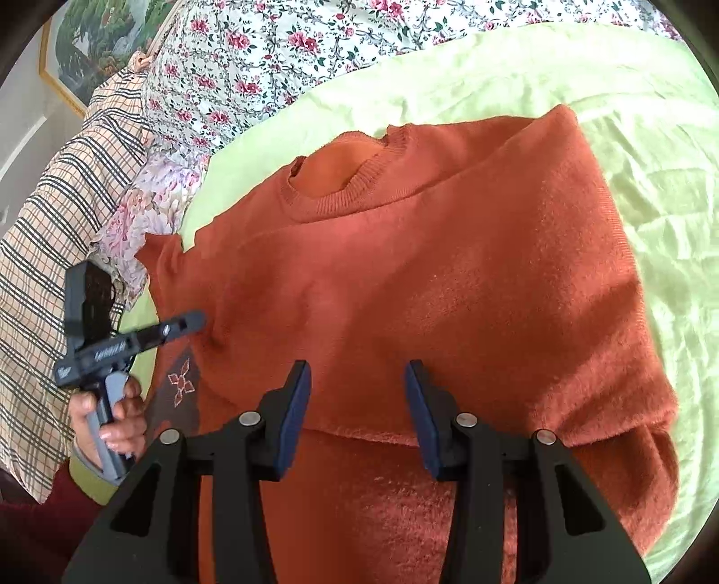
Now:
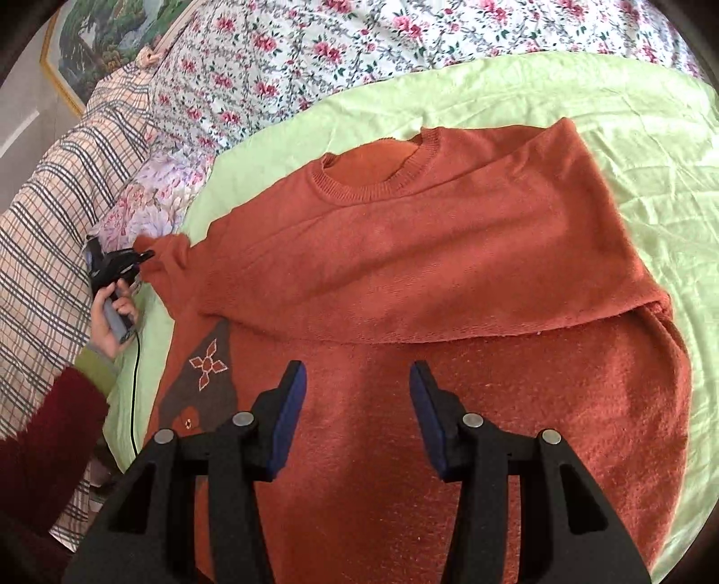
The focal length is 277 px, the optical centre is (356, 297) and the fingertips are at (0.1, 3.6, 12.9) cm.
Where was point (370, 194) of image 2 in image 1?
[327, 206]
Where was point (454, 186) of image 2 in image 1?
[419, 195]
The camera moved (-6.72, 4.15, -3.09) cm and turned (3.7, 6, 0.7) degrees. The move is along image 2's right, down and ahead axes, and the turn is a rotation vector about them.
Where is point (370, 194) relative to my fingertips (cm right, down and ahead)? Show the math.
In image 1: (327, 206)
Lens distortion: small
Without the rotation = (327, 206) rotated by (-3.7, -6, -0.7) degrees = (297, 225)
Disparity in x = 297 − 370 = -73 px
Pixels from centre = 297 − 356 = -59 px
Depth = (focal length × move right − pixels from centre × move ahead) / disparity = (277 × (-6.72) − (-59) × (-3.09)) / (-73) = (-1861.44 − 182.31) / (-73) = -2043.75 / (-73) = 28.0 cm
Right of the camera ≈ 1.4 cm
Down from the camera ≈ -10.9 cm
From the fingertips = (right, down, depth) − fingertips = (1.4, -10.9, 28.0) − (0.1, 3.6, 12.9) = (1.3, -14.5, 15.1) cm
Between the fingers? no
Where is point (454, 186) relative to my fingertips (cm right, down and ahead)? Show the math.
In image 1: (419, 195)
Lens distortion: too large to triangulate
Depth by eye ≈ 22.4 cm
Right of the camera ≈ 8.8 cm
Down from the camera ≈ -10.0 cm
From the fingertips = (right, down, depth) − fingertips = (8.8, -10.0, 22.4) − (0.1, 3.6, 12.9) = (8.7, -13.6, 9.5) cm
Between the fingers? no
